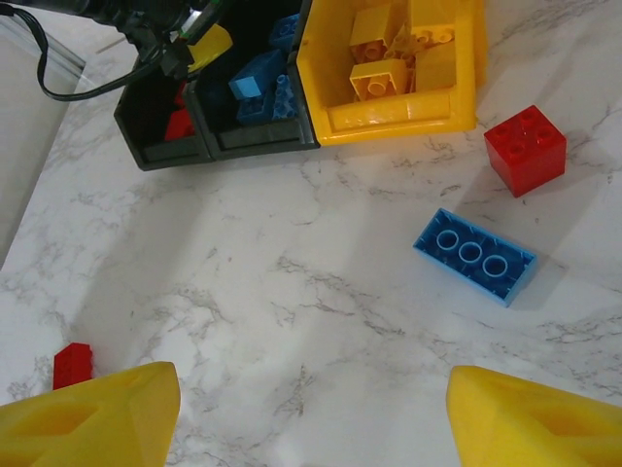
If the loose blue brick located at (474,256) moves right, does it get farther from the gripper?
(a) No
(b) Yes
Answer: (b) Yes
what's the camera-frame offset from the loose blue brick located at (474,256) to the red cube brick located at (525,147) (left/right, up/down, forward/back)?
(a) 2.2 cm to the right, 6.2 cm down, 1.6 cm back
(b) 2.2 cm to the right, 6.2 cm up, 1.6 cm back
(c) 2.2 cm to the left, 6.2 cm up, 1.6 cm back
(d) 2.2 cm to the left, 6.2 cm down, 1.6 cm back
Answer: (b) 2.2 cm to the right, 6.2 cm up, 1.6 cm back
